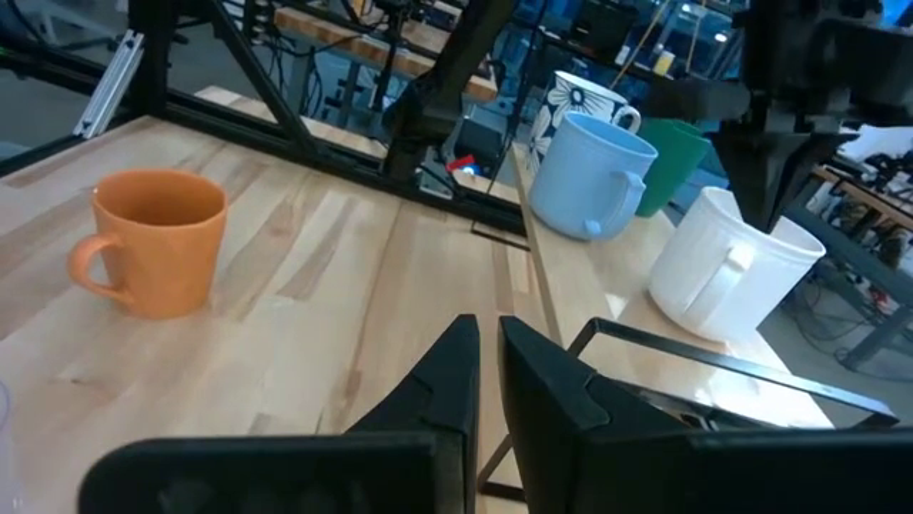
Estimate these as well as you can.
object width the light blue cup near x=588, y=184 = 8.7 centimeters
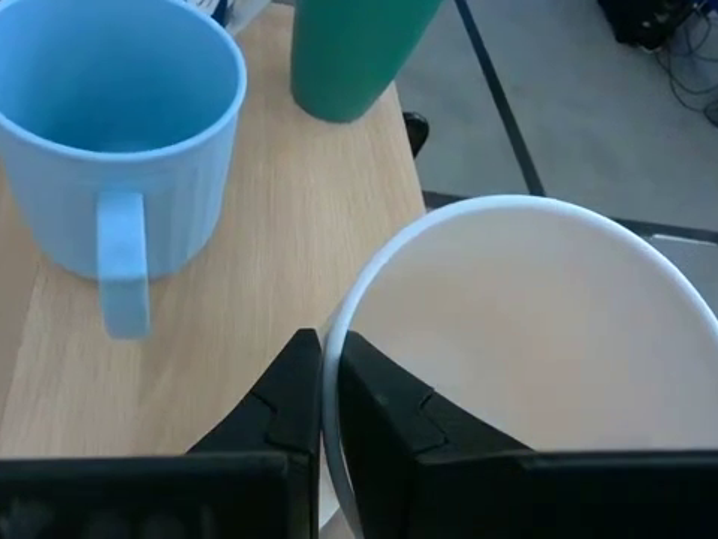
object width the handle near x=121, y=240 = 1.3 centimeters
